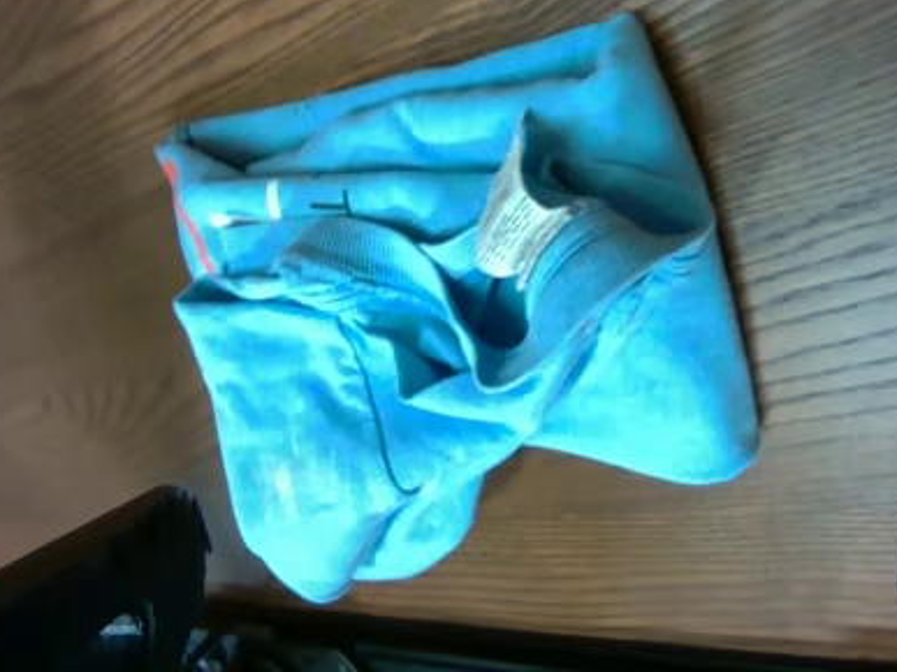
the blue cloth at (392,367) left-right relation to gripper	left
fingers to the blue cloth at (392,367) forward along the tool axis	0.13 m
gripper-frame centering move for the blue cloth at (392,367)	0.05 m to the left / 0.06 m down
